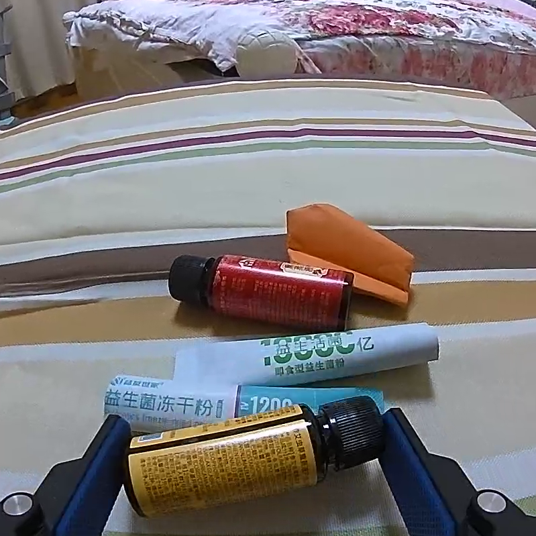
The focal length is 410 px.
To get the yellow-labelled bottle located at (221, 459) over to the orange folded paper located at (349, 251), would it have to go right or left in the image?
right

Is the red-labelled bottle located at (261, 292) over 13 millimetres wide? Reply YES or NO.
YES

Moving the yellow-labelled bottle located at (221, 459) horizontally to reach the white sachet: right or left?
right

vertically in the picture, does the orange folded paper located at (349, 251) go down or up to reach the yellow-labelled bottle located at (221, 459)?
down

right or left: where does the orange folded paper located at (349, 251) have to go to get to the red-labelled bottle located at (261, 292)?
left

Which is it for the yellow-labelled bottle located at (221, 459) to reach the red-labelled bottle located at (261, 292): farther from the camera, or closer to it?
farther

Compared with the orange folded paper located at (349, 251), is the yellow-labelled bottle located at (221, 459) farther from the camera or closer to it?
closer

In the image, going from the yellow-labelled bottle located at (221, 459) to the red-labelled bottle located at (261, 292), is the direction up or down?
up

